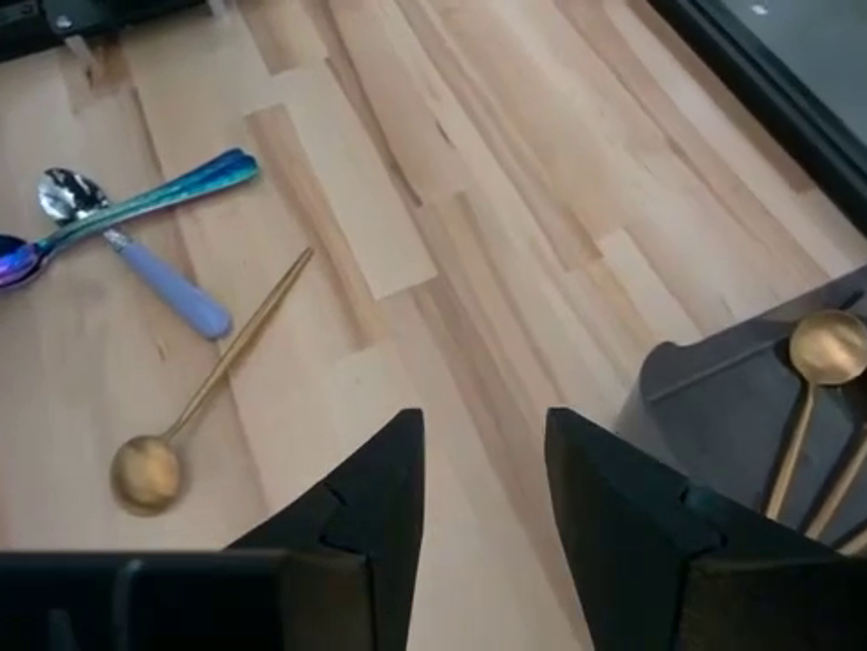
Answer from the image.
> Suppose a fan blew on the loose gold spoon at <149, 472> from the side that faces the centre of the picture. Which way would it get pushed, right or left?
left
> Would the loose gold spoon at <149, 472> get closer to the centre if the camera's view shifted left?
yes
> To push the pale-blue-handled spoon at <136, 254> toward the gripper, which side of it should your hand go on, left or right, as seen from the camera?
left
